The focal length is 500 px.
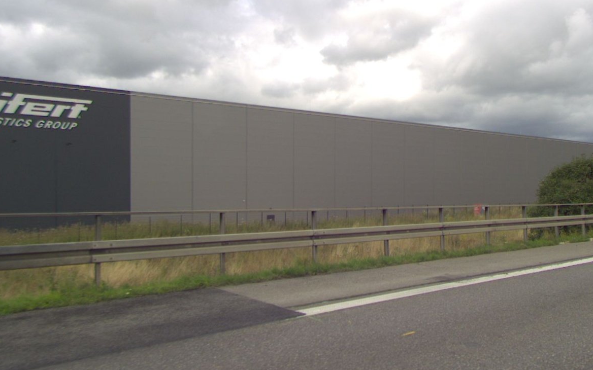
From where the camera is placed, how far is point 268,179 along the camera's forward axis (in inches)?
2740

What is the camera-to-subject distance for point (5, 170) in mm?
53718

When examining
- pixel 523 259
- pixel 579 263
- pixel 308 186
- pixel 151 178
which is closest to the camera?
pixel 579 263

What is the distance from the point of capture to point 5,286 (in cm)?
2199

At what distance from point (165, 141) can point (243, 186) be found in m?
11.5

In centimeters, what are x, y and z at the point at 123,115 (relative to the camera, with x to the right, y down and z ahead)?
(-1946, -761, 5953)

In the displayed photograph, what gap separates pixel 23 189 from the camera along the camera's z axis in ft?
179

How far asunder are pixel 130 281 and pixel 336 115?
56571 millimetres

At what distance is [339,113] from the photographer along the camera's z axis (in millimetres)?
76027

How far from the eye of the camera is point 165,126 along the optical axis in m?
62.1

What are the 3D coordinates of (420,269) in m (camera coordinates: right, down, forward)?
(2.35, 1.55, 9.37)

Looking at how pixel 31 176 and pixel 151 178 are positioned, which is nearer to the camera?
pixel 31 176

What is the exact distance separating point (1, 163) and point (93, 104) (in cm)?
1061

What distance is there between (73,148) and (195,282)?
41.8 metres

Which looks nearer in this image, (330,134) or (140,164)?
(140,164)

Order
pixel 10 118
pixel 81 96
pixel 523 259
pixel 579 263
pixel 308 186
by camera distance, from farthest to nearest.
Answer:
pixel 308 186 > pixel 81 96 > pixel 10 118 > pixel 523 259 > pixel 579 263

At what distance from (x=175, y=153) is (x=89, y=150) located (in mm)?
9480

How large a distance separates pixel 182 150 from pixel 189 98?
6.34m

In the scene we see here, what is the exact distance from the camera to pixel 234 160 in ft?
220

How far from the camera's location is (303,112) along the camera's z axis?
7255cm

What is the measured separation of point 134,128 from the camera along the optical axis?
60247 mm

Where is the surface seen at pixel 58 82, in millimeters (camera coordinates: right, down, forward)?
(-24923, -10363, 56125)

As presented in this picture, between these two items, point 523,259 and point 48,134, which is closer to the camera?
point 523,259
